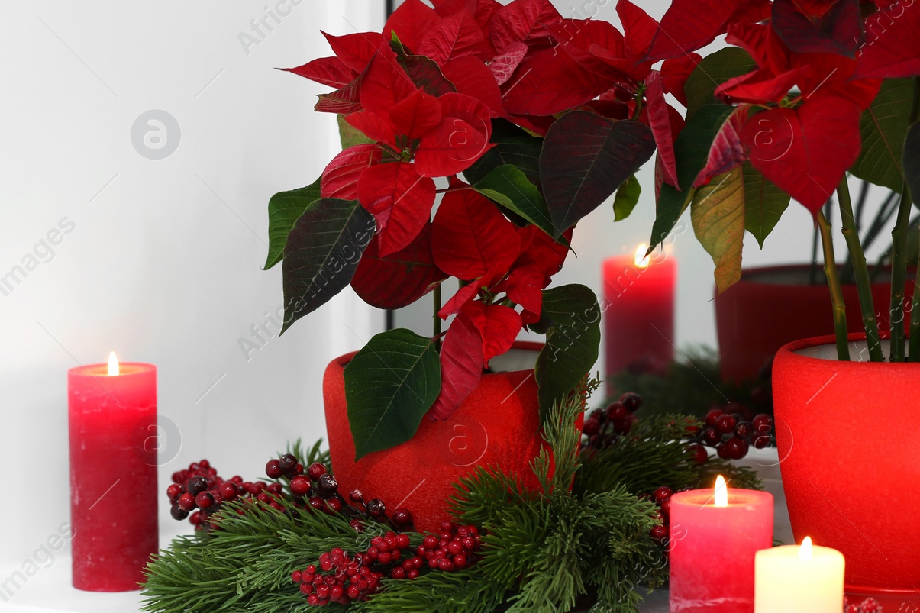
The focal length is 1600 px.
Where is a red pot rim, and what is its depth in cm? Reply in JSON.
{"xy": [514, 346], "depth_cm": 110.8}
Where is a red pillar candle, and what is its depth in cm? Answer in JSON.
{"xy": [111, 472], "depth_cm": 108.6}
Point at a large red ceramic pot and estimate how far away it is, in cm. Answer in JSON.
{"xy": [443, 440], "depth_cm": 101.6}
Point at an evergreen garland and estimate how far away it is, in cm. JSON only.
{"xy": [510, 573], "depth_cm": 96.3}
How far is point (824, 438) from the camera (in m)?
0.954
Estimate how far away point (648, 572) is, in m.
0.993
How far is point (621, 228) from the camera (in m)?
1.315
